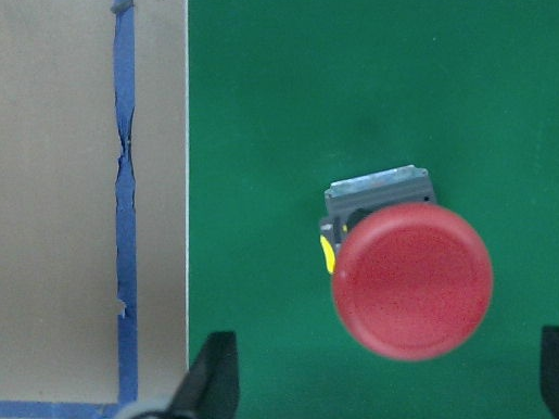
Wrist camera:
### The red button — how wide is it in reality? Tell me briefly.
In reality, the red button is 1.8 in wide.

### Looking at this photo, what's the depth of the red button? Tell me briefly.
The red button lies at roughly 5.6 in from the camera.

